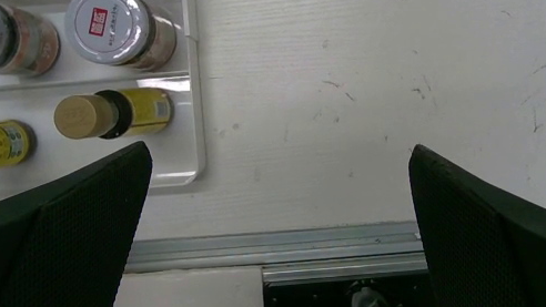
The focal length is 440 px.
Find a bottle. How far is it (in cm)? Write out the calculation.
Pixel: (132, 111)
Opposite edges: (111, 89), (114, 137)
Size in the image = sqrt((114 - 111)^2 + (137 - 89)^2) = 48 px
True size ≈ 3.4 cm
Distance = focal length * true size / size in the image = 440 * 3.4 / 48 = 31.2 cm
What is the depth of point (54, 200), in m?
0.09
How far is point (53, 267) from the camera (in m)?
0.09
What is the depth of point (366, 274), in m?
0.43
